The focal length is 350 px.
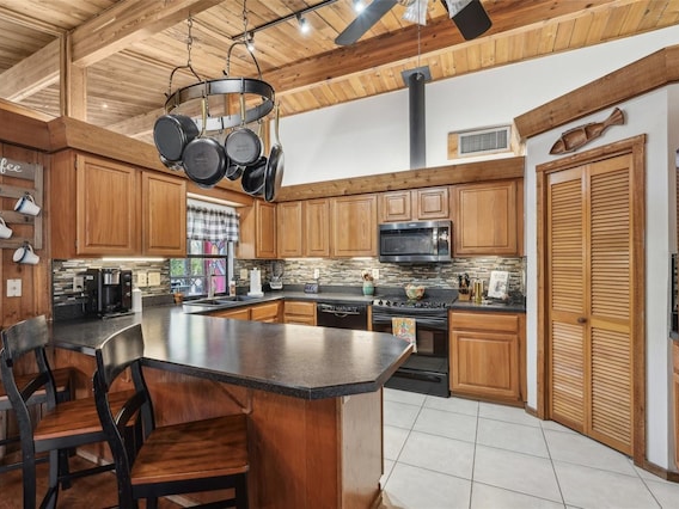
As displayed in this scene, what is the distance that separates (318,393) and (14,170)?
269 centimetres

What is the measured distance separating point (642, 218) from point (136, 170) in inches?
149

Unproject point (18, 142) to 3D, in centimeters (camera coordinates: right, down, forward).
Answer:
(-224, -78, 235)

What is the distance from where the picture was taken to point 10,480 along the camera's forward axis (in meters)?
2.07

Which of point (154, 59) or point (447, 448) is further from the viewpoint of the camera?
point (154, 59)

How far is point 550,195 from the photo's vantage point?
3.08 metres

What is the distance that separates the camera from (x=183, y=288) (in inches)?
154

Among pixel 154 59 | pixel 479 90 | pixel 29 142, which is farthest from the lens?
pixel 479 90

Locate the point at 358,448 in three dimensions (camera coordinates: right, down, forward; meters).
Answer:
(0.08, 0.88, 1.60)

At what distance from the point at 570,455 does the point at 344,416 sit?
207cm

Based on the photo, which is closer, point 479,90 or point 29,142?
point 29,142

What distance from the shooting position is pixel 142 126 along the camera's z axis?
467 centimetres

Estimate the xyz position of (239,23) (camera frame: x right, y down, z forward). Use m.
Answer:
(-0.88, -2.03, 3.06)

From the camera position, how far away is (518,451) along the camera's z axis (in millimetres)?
2583

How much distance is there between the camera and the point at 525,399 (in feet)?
10.9

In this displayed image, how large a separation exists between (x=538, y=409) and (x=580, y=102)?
250 centimetres

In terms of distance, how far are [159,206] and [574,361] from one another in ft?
12.3

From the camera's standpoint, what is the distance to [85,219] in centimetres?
252

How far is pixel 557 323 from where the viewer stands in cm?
302

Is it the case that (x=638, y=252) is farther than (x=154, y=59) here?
No

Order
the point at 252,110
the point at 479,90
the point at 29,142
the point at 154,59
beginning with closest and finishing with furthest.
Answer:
1. the point at 252,110
2. the point at 29,142
3. the point at 154,59
4. the point at 479,90

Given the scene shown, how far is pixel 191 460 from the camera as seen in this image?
4.11ft

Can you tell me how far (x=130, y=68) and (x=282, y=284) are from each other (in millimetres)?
3131
